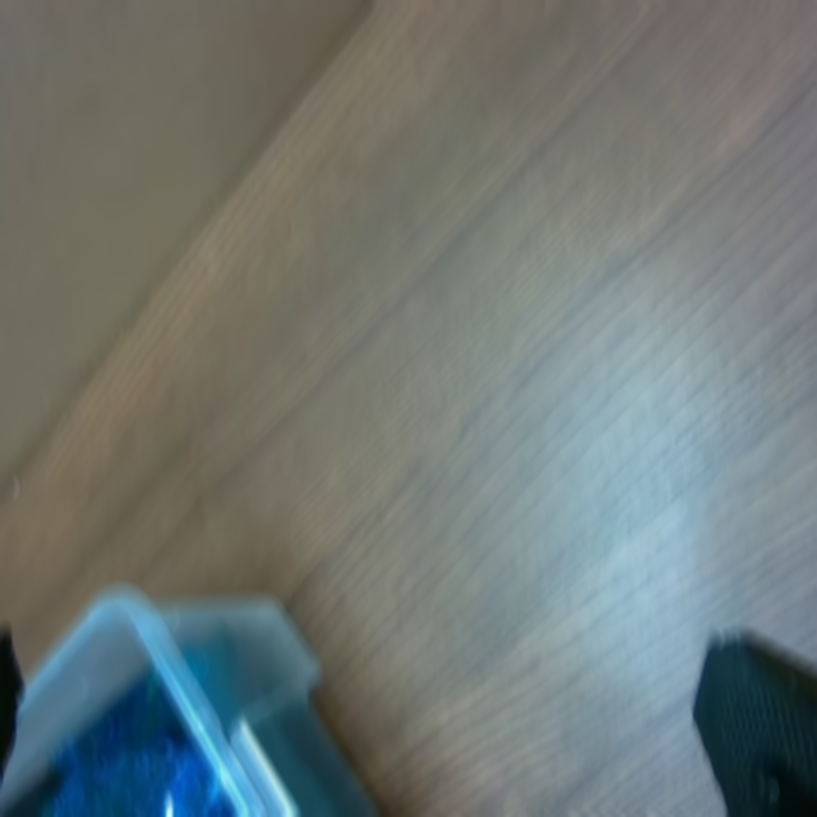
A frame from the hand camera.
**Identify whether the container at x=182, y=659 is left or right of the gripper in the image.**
left

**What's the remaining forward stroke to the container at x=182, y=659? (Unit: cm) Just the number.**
21.5

